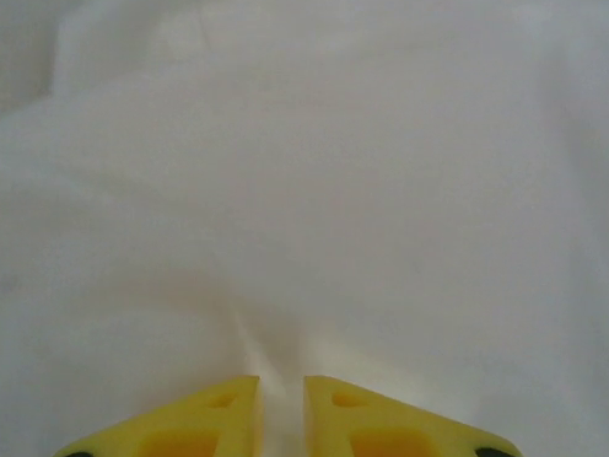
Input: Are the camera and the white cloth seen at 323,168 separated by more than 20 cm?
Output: No.
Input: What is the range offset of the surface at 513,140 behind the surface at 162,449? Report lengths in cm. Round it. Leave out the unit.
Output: 9
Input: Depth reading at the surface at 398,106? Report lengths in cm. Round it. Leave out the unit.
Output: 15
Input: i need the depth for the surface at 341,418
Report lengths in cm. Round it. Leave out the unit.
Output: 7
